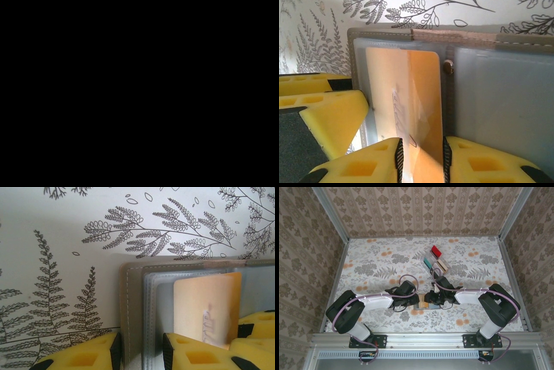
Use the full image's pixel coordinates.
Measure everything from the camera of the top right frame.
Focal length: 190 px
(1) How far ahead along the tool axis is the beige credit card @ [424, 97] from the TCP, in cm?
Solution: 0.6 cm
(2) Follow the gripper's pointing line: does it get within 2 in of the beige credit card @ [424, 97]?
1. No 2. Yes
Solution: 2
